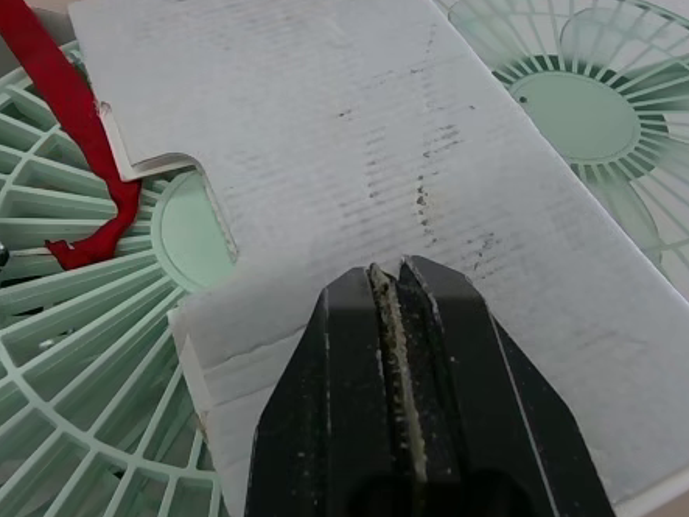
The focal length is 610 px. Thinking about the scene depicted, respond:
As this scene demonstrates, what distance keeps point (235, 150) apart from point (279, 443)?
0.226 ft

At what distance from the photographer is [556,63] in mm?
140

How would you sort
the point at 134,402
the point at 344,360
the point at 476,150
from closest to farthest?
the point at 344,360
the point at 134,402
the point at 476,150

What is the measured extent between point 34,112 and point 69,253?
0.039 meters

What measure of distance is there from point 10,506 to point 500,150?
102 mm

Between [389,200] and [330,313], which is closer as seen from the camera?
[330,313]

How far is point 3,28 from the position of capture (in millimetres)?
135

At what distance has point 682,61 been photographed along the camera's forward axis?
0.468ft

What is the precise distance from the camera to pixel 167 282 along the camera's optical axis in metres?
0.108

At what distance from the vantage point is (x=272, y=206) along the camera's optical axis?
4.43 inches

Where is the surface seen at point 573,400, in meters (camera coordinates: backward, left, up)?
(-0.094, -0.034, -0.021)

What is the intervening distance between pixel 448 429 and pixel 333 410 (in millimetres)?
12

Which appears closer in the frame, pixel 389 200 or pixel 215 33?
pixel 389 200

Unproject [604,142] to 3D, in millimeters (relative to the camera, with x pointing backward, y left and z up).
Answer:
(-127, -54, 24)

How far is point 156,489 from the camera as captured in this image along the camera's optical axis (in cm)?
9.3

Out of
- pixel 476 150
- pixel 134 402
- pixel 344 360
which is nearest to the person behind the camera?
pixel 344 360

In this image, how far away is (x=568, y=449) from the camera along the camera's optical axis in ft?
0.213

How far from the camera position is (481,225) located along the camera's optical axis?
0.363 feet

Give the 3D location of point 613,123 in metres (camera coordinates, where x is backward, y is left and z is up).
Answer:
(-0.130, -0.057, 0.029)

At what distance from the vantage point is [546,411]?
0.069 metres

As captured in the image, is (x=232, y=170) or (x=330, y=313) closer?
(x=330, y=313)

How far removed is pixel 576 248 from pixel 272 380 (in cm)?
5.8
